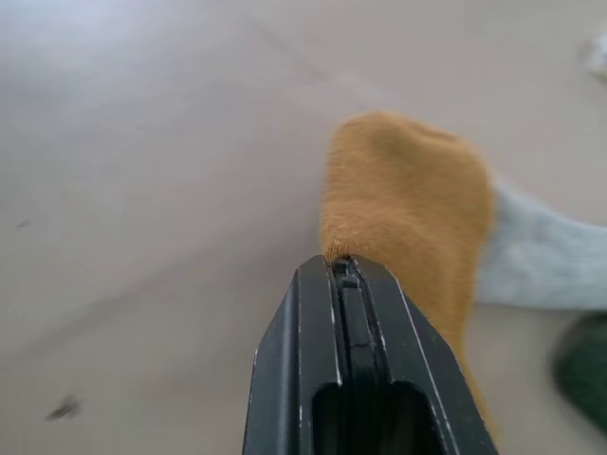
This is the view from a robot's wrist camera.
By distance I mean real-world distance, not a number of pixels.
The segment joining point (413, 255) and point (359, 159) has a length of 1.5 inches.
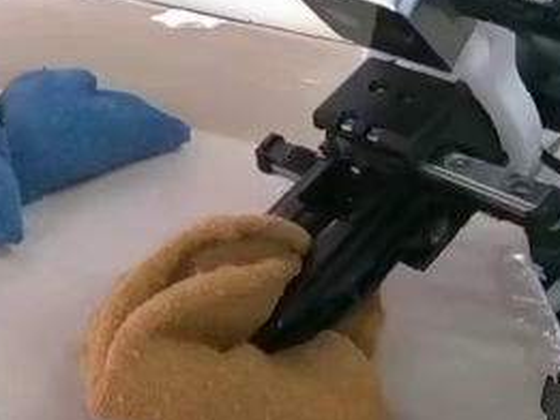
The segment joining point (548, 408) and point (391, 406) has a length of 6.2 inches.
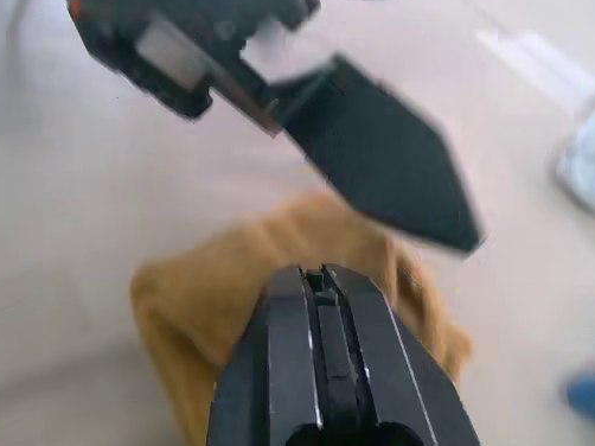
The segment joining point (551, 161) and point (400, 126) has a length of 6.8 inches.
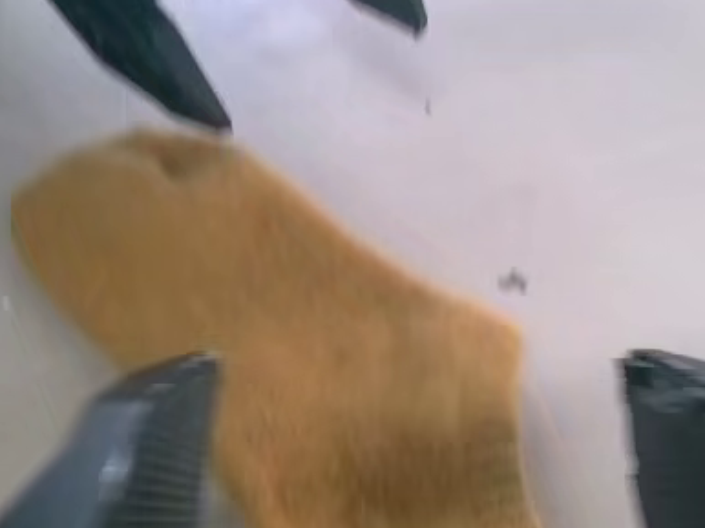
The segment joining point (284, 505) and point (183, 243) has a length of 3.2 inches.
